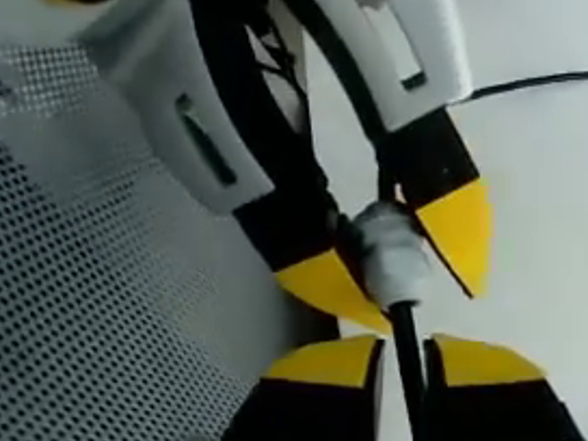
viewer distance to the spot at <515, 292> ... 231 millimeters
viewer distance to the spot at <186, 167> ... 118 millimeters
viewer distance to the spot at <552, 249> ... 239 millimeters
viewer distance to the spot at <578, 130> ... 283 millimeters
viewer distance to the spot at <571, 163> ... 269 millimeters
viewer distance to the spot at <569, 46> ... 338 millimeters
